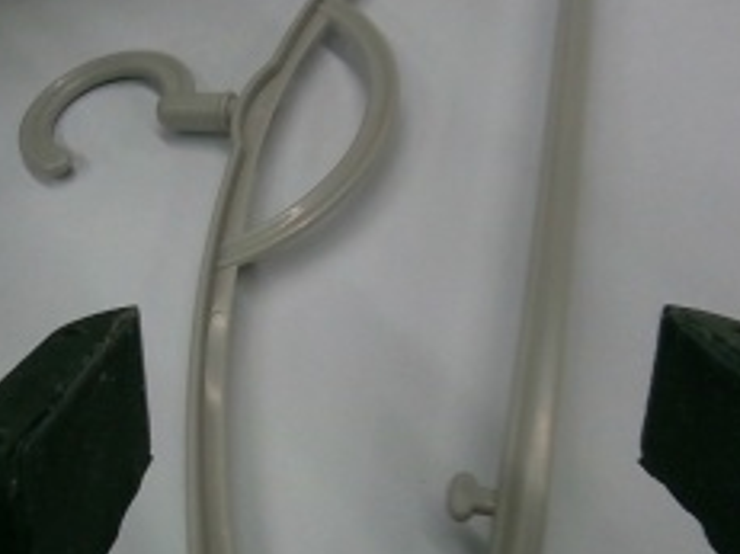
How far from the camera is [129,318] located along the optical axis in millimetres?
89

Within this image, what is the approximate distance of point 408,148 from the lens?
22.6cm

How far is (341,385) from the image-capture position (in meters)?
0.179

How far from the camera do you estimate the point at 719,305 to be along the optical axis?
0.609 feet

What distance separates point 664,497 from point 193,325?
0.126 m

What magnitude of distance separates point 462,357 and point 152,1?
0.201 metres

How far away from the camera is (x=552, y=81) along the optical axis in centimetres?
23.9

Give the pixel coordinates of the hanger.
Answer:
(552,241)

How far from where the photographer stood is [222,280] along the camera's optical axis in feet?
0.656

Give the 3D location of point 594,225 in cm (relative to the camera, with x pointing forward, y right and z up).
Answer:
(20.3, 6.4, 1.4)

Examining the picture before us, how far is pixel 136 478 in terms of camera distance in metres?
0.089

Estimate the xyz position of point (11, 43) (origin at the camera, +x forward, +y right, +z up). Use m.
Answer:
(0.273, -0.143, 0.093)

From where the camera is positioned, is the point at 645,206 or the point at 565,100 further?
the point at 565,100

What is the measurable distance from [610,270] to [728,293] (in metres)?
0.030

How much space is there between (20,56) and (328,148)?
5.39 inches

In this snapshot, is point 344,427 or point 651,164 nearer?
point 344,427

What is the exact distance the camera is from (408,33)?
0.260 metres

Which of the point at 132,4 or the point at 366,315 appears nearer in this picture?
the point at 366,315
